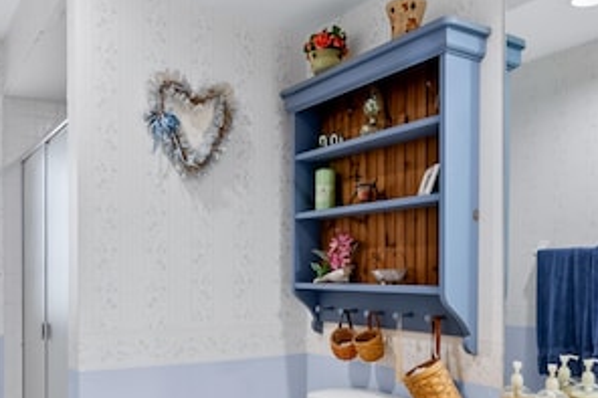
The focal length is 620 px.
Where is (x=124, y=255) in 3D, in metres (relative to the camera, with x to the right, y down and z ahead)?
(-0.59, 0.19, 2.03)

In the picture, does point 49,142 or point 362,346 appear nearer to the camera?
point 362,346

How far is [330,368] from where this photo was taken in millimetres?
2333

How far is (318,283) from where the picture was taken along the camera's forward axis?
89.8 inches

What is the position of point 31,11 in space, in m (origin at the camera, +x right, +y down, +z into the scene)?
(-1.14, -0.78, 2.67)

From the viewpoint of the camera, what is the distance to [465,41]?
182 centimetres

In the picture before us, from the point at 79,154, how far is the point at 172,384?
2.76ft

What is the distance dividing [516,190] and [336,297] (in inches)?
32.8

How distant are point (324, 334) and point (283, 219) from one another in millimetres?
476

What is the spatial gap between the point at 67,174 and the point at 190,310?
0.68 metres

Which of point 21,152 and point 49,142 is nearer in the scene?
point 49,142

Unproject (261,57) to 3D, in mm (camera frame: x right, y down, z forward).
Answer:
(-152, -529, 2474)

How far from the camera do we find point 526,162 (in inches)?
68.7

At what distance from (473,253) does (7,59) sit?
2582 millimetres

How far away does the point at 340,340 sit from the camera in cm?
221

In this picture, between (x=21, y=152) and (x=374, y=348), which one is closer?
(x=374, y=348)

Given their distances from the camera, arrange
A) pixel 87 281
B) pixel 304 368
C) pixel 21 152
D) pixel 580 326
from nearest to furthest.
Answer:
1. pixel 580 326
2. pixel 87 281
3. pixel 304 368
4. pixel 21 152

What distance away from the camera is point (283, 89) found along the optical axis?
248 cm

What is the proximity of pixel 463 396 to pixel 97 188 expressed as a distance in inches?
51.6

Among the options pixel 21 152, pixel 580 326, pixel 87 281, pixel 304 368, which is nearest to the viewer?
pixel 580 326

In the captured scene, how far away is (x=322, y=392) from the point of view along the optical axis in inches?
80.7

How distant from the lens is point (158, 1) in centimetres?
222

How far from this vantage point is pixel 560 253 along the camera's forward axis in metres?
1.64
